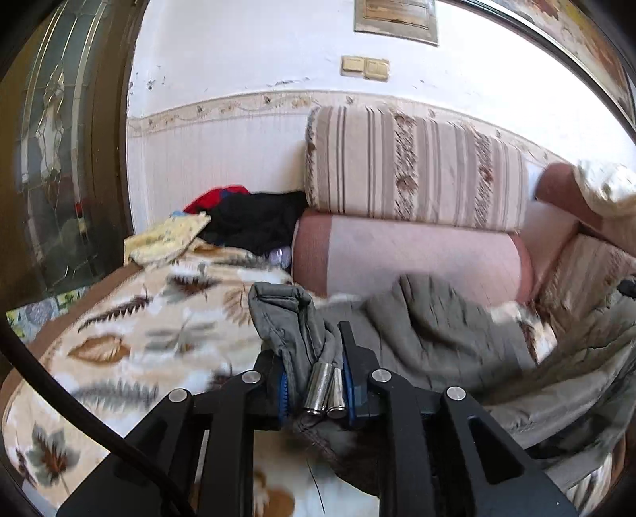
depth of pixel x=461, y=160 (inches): 23.3
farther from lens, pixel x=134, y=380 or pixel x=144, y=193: pixel x=144, y=193
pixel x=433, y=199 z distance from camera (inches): 24.7
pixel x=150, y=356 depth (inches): 14.1
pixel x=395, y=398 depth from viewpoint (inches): 2.5
